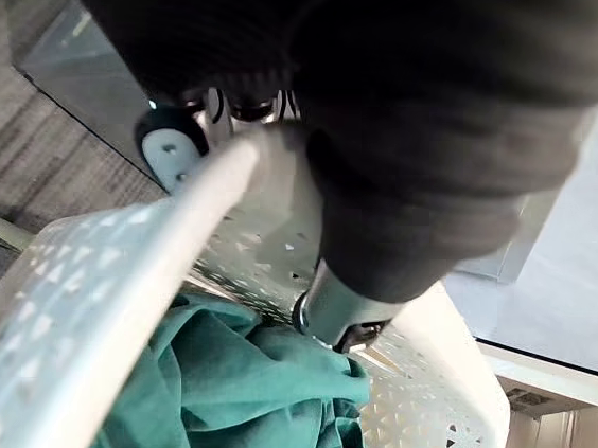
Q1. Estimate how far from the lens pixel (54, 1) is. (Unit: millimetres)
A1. 619

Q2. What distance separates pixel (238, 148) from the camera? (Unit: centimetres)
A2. 7.3

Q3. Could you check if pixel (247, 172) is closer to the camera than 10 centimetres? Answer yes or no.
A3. Yes.

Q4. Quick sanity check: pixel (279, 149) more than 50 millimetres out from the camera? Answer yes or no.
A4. Yes.

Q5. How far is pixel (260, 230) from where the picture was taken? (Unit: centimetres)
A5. 9.5

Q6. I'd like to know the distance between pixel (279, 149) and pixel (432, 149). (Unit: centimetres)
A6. 3.2

